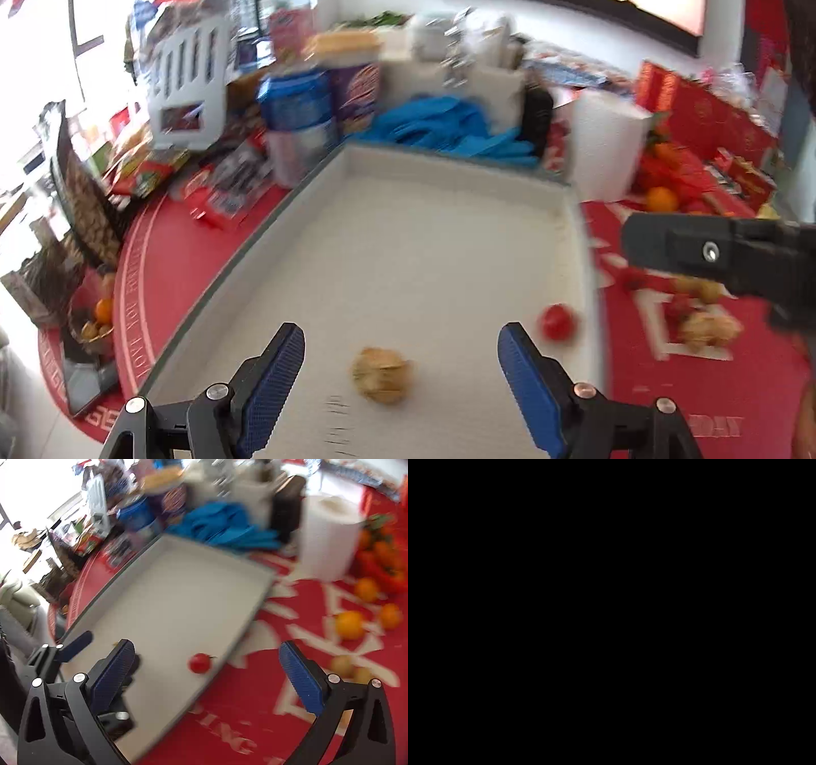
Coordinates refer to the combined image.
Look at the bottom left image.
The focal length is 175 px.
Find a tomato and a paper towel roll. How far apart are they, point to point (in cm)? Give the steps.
Tomato: at (200, 662), depth: about 16.2 cm
Paper towel roll: at (328, 538), depth: about 15.9 cm
Gap across the image: about 19.7 cm
Depth gap = 16.2 - 15.9 = 0.3 cm
Total distance = sqrt(gap across the image^2 + depth gap^2) = sqrt(19.7^2 + 0.3^2) = 19.7 cm
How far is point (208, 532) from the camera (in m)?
0.278
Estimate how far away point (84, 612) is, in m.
0.231
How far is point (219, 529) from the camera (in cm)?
27.0
